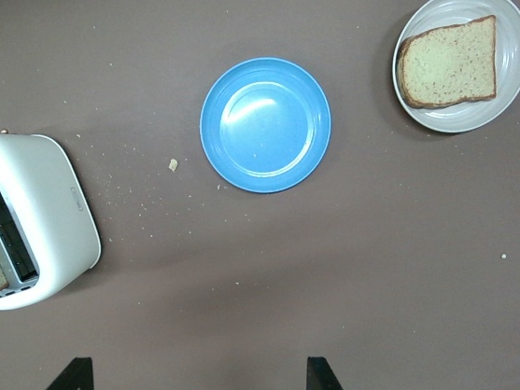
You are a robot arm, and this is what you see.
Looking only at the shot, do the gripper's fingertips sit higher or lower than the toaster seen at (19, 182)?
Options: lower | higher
lower
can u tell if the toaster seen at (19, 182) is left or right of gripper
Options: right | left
left
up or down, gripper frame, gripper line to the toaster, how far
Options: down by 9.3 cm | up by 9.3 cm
up by 9.3 cm
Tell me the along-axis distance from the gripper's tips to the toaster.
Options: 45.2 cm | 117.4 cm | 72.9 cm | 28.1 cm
28.1 cm
